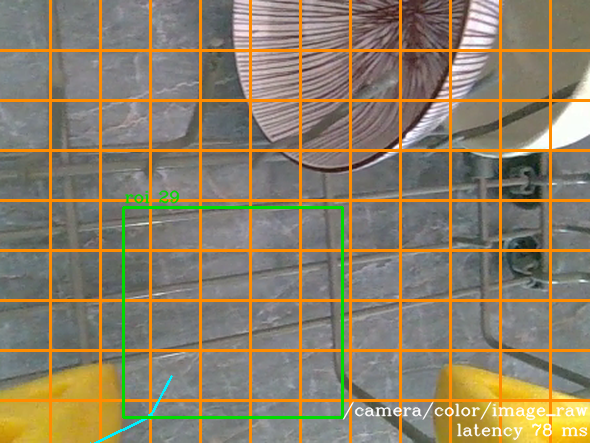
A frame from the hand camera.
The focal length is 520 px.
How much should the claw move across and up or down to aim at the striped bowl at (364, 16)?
For a straight-on approach to the striped bowl at (364, 16), shift the end effector 0.034 metres right and 0.047 metres up.
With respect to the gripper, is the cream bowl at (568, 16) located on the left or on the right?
In the photo, the cream bowl at (568, 16) is found to the right of the gripper.
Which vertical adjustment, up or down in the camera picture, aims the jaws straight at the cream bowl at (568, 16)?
Pointing the TCP at the cream bowl at (568, 16) means moving it in the image up.
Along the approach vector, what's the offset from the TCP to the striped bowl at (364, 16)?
Along where the gripper points, the separation between its tips and the striped bowl at (364, 16) is 0.148 metres.
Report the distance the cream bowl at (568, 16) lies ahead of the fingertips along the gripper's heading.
In the gripper's forward direction, the gap from the tips to the cream bowl at (568, 16) measures 0.149 metres.
